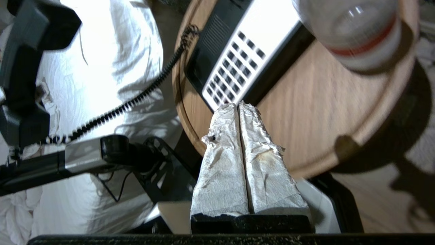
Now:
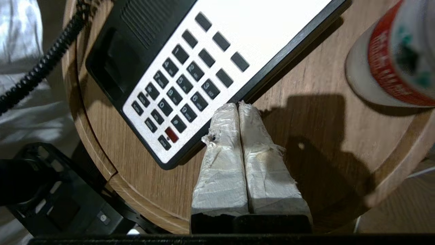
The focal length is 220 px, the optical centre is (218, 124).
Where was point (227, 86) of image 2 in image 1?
[255, 69]
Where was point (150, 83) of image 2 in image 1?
[215, 74]
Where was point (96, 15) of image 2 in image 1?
[190, 45]
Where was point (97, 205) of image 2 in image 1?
[187, 180]
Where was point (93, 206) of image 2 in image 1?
[184, 180]
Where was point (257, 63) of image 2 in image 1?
[268, 53]
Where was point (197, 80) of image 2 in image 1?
[239, 68]
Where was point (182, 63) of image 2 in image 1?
[231, 60]
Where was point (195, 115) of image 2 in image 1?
[239, 89]
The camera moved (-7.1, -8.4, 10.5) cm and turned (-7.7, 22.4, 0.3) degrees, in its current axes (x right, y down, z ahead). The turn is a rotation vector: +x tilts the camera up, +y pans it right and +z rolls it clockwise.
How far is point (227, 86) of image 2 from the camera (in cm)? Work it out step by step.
Match in image 1: (255, 69)
Lens distortion: small
Without the rotation = (255, 69) rotated by (7.7, -22.4, -0.3) degrees = (167, 35)
Disparity in x = 167 − 227 = -60 px
Pixels from centre = 167 − 218 = -51 px
Depth = (focal length × move right − pixels from centre × move ahead) ÷ disparity = (220 × (-7.1) − (-51) × 10.5) ÷ (-60) = (-1562 − (-535.5)) ÷ (-60) = -1026.5 ÷ (-60) = 17.1 cm
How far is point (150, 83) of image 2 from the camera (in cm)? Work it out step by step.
Match in image 1: (215, 74)
Lens distortion: small
Without the rotation = (215, 74) rotated by (7.7, -22.4, -0.3) degrees = (121, 35)
Disparity in y = 35 − 83 = -48 px
Pixels from centre = 35 − 124 = -89 px
Depth = (focal length × move down − pixels from centre × move ahead) ÷ disparity = (220 × (-8.4) − (-89) × 10.5) ÷ (-48) = (-1848 − (-934.5)) ÷ (-48) = -913.5 ÷ (-48) = 19.0 cm
